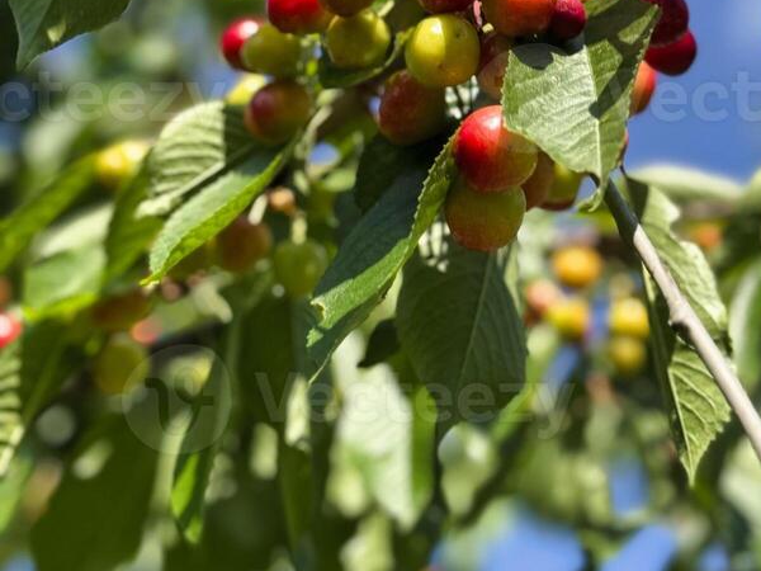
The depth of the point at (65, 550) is 549 millimetres.
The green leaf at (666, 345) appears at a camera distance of 399 millimetres.
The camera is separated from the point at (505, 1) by 388 millimetres.
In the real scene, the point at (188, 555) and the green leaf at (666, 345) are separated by 215 millimetres, point to point.
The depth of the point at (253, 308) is 515 millimetres.
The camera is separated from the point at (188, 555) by 556 millimetres.
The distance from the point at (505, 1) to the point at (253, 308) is 162 millimetres.
